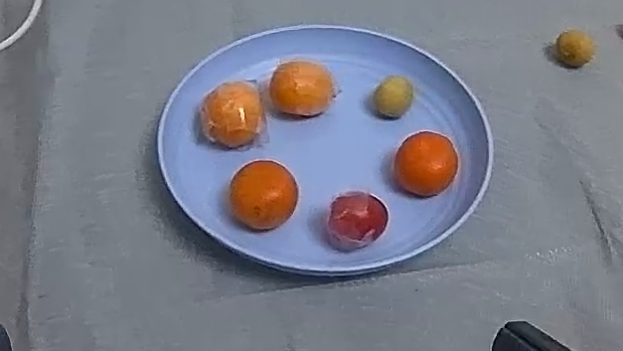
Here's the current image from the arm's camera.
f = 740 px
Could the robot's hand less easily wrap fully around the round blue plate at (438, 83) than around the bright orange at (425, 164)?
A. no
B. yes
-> B
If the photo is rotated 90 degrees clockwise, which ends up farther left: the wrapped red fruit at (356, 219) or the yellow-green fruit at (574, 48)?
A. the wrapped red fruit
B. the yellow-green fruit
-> A
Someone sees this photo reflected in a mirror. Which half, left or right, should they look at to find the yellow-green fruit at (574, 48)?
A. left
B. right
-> A
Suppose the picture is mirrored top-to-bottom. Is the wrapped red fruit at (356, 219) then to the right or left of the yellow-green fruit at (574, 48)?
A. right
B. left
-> B
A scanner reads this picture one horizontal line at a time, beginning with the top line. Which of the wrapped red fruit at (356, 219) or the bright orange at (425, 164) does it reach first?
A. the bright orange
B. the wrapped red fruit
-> A
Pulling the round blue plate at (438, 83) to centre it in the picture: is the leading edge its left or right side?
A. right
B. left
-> B
